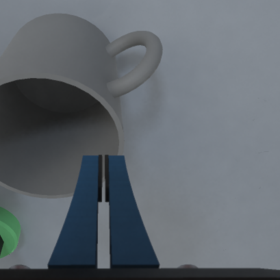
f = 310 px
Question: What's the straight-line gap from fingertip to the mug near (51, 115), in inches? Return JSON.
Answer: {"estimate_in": 6.4}

